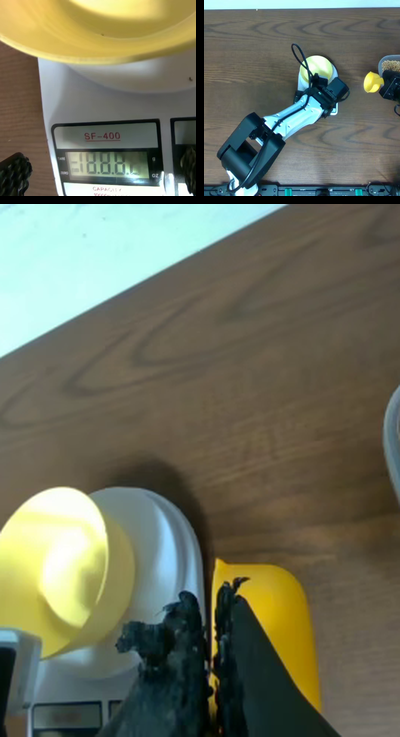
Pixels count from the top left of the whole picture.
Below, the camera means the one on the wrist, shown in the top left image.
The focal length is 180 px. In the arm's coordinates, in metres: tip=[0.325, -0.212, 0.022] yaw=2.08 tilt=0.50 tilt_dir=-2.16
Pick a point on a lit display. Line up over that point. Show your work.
Lit display: at (109, 163)
Where the gripper would land: (109, 153)
Gap right in the picture ≈ 0.000 m
Gap up in the picture ≈ -0.006 m
Picture right, in the arm's axes = (cos(yaw), sin(yaw)) = (cos(2.08), sin(2.08)) = (-0.487, 0.873)
Picture up, in the arm's axes = (-sin(yaw), cos(yaw)) = (-0.873, -0.487)
Move = gap right * picture right + gap up * picture up = 0.000 * (-0.487, 0.873) + (-0.006) * (-0.873, -0.487) = (0.005, 0.003) m
Goal = tip + move = (0.325, -0.212) + (0.005, 0.003) = (0.330, -0.209) m
Length of the move = sqrt(0.005^2 + 0.003^2) = 0.006 m
Lined up before the move (within 0.02 m)? 0.006 < 0.02, so yes
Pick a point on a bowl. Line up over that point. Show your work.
Bowl: at (109, 27)
Where the gripper would land: (109, 153)
Gap right in the picture ≈ 0.004 m
Gap up in the picture ≈ 0.069 m
Picture right, in the arm's axes = (cos(yaw), sin(yaw)) = (cos(2.08), sin(2.08)) = (-0.487, 0.873)
Picture up, in the arm's axes = (-sin(yaw), cos(yaw)) = (-0.873, -0.487)
Move = gap right * picture right + gap up * picture up = 0.004 * (-0.487, 0.873) + 0.069 * (-0.873, -0.487) = (-0.062, -0.030) m
Goal = tip + move = (0.325, -0.212) + (-0.062, -0.030) = (0.263, -0.242) m
Length of the move = sqrt((-0.062)^2 + (-0.030)^2) = 0.069 m
Lined up before the move (within 0.02 m)? 0.069 >= 0.02, so no
